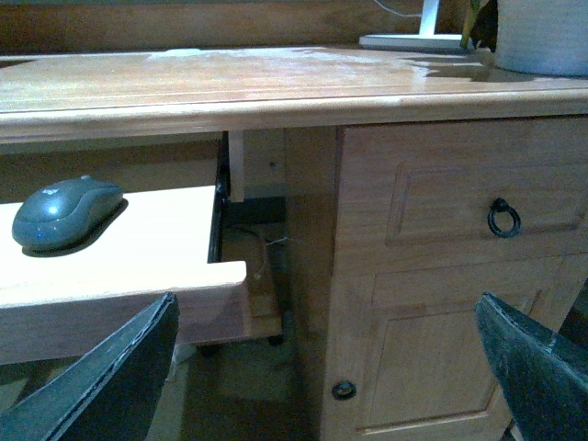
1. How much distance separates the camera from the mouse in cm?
25.8 cm
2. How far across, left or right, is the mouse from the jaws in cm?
17.5 cm left
